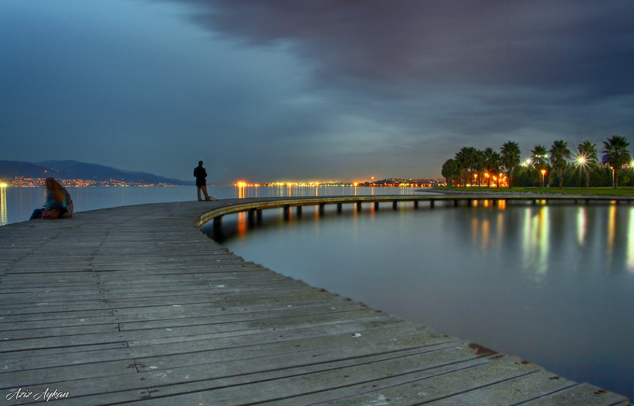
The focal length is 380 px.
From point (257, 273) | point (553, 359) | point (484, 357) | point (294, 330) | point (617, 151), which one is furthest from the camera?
point (617, 151)

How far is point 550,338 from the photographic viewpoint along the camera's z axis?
6527 mm

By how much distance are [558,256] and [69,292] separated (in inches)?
578

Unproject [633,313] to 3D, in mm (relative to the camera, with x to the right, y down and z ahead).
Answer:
(6414, 2241, 7645)

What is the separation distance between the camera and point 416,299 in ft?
29.4

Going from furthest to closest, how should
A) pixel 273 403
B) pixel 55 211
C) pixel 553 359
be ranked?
pixel 55 211 > pixel 553 359 > pixel 273 403

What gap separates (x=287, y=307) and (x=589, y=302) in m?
8.20

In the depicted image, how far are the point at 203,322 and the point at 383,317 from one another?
1.47m

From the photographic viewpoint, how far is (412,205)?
3819 centimetres

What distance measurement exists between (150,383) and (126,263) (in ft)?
11.9

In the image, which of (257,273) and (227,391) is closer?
(227,391)

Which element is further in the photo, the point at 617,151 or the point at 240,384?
the point at 617,151

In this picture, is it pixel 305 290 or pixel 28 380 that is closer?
pixel 28 380

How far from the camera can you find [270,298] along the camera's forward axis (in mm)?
3703

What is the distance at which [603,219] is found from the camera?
77.6ft

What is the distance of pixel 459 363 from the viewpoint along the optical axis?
2.27m

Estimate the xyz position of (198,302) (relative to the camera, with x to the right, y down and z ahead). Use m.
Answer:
(-1.11, 0.93, 3.55)

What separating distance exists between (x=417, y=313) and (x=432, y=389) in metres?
6.37

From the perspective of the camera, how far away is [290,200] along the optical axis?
2247 centimetres

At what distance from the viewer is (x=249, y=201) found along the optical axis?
63.0ft

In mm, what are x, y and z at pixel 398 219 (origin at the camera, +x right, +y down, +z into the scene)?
(5457, 1080, 25281)

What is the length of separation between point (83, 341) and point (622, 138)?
75396 mm

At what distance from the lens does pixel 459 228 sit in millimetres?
20797
